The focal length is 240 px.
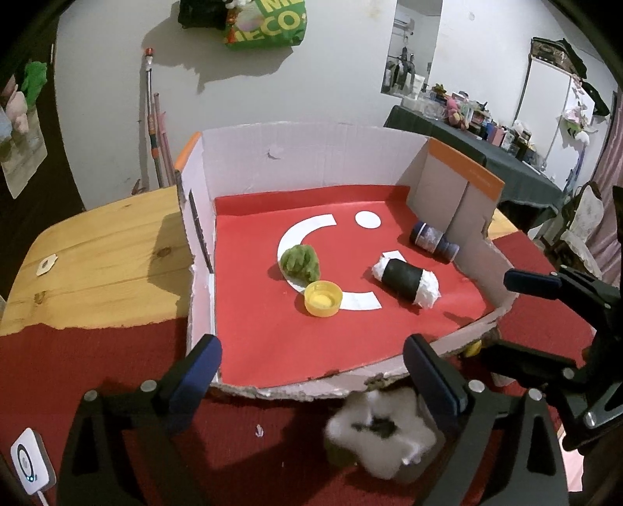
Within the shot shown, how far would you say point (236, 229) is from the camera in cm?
25.2

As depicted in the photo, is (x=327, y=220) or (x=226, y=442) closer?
(x=226, y=442)

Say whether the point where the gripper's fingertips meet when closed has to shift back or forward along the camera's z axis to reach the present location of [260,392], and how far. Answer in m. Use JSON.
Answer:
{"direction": "back", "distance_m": 0.023}

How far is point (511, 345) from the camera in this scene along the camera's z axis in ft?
0.272

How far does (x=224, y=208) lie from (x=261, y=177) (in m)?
0.055

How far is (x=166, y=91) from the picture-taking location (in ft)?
2.309

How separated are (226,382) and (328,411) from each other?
7.1 cm

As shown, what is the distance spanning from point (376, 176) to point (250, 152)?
0.524ft

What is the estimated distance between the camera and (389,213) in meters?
0.299

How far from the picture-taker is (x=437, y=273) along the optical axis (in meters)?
0.231

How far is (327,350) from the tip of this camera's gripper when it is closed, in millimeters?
45

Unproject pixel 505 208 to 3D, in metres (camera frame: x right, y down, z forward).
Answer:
(1.431, -0.459, 1.302)

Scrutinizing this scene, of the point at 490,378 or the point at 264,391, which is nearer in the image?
the point at 264,391

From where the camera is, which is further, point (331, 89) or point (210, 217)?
point (331, 89)

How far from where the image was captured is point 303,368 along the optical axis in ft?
0.508

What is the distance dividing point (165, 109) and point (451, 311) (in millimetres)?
1273

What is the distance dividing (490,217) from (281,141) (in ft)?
0.776

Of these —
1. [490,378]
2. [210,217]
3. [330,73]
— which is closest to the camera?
[490,378]

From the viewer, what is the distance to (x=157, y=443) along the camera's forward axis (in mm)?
41

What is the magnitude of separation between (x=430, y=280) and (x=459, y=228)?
0.105m

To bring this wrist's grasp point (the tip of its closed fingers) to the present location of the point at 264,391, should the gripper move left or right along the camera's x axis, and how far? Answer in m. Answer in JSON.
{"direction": "left", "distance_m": 0.024}

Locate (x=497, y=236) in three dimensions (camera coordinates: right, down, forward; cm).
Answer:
(32.0, -5.7, 32.1)

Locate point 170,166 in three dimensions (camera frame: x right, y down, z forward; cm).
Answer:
(-70.8, -51.9, 95.8)

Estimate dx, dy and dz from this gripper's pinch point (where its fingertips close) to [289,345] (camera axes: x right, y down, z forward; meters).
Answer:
(-0.016, 0.020, 0.037)

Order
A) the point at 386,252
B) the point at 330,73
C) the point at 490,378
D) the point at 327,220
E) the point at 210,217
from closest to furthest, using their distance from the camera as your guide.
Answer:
the point at 490,378
the point at 210,217
the point at 386,252
the point at 327,220
the point at 330,73

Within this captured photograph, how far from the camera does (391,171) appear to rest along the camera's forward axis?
28.2 cm

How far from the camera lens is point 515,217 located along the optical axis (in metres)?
1.257
